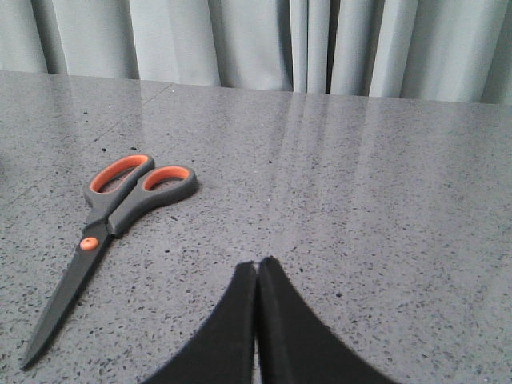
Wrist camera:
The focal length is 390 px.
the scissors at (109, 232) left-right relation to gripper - left
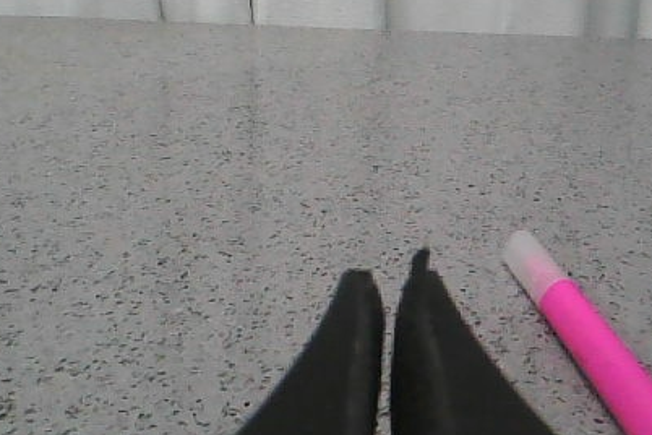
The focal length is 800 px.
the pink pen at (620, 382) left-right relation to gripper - right
